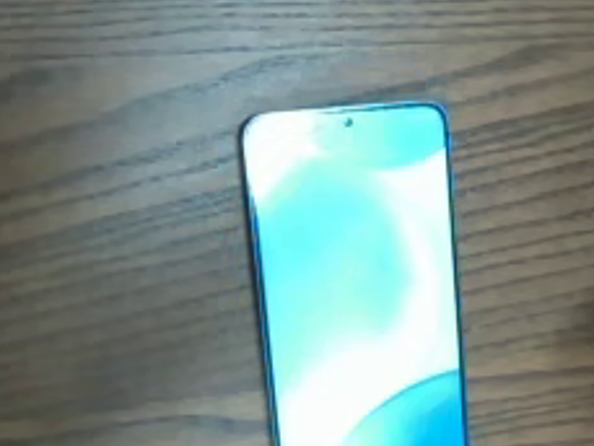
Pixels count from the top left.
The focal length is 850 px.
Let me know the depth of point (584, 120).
13.0 inches
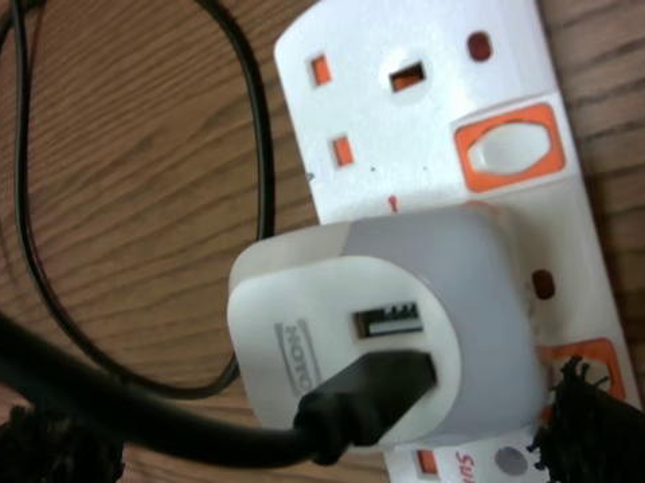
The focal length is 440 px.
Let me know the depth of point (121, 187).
8.1 inches
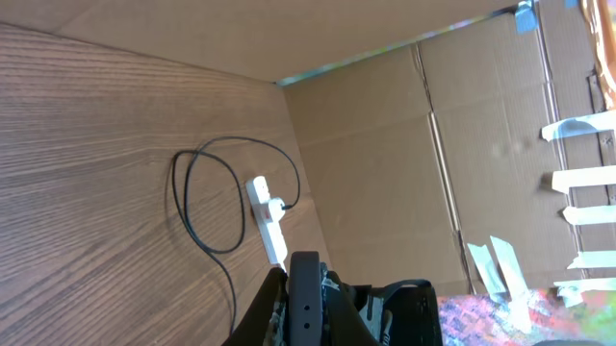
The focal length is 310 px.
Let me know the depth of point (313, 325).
3.0 inches
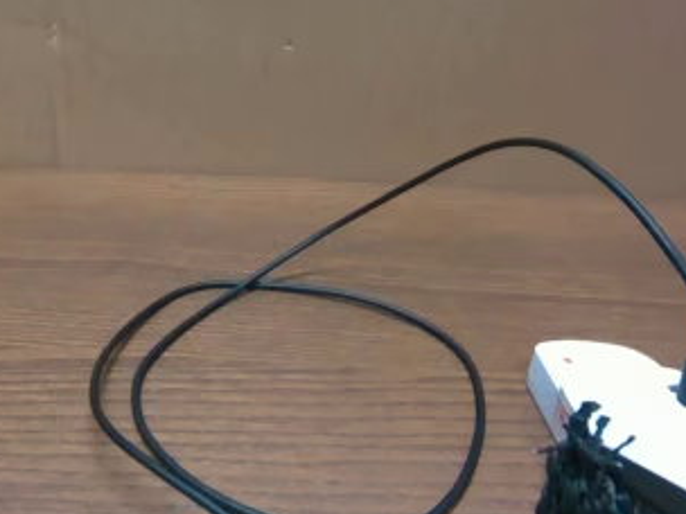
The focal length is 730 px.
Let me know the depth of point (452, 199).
24.6 inches
